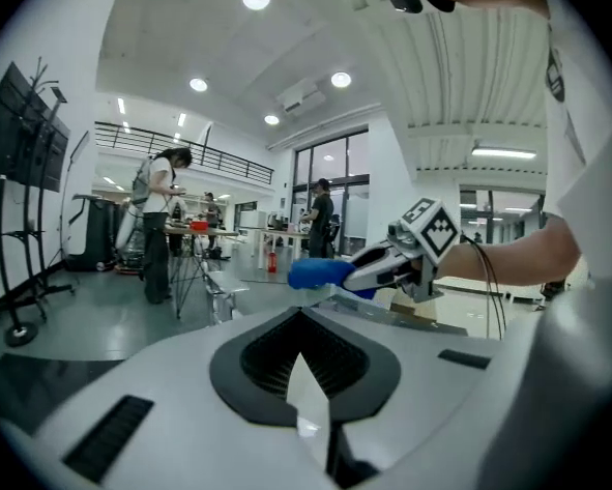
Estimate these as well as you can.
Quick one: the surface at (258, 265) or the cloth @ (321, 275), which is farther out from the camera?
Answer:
surface at (258, 265)
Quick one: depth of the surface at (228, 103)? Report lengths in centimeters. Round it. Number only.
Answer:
403
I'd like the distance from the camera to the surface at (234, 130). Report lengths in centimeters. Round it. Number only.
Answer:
470
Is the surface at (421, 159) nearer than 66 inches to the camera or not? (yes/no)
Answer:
No.
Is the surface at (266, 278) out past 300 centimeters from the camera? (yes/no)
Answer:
No.
